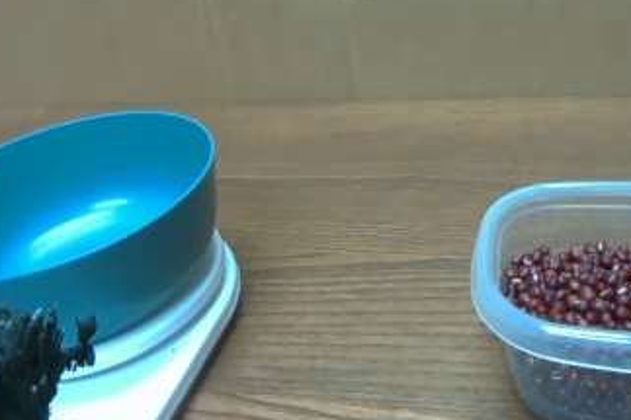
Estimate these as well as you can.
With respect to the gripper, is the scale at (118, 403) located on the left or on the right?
Pretty sure it's left.
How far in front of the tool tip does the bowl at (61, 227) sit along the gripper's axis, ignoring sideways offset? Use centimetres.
That'd be 26.7 centimetres.
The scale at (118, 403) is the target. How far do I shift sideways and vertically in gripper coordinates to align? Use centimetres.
You'd move 12.3 centimetres left and 17.9 centimetres down.
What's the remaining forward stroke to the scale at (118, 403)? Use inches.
The scale at (118, 403) is 5.7 inches ahead.
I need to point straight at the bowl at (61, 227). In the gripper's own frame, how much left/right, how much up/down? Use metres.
Shift 0.202 metres left and 0.162 metres down.
